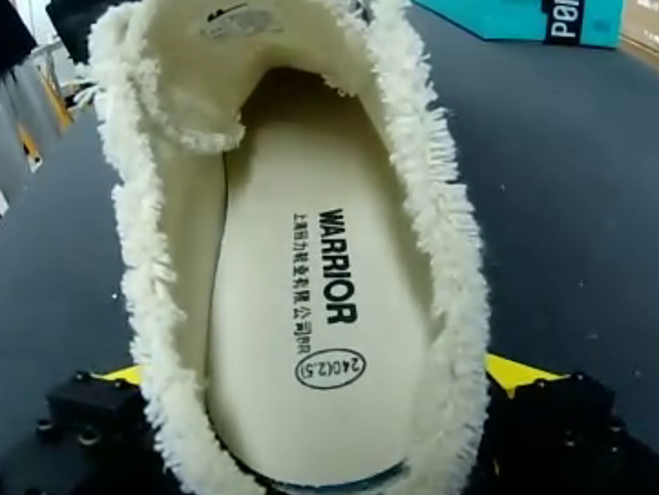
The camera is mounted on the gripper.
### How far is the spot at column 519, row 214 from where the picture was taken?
Roughly 162 millimeters

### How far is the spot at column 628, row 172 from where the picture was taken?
Roughly 176 millimeters

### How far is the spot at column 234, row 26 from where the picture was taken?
Roughly 90 millimeters

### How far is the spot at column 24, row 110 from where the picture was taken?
Roughly 1050 millimeters

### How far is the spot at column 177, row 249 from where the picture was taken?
Roughly 87 millimeters

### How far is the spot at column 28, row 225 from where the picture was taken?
Roughly 197 millimeters

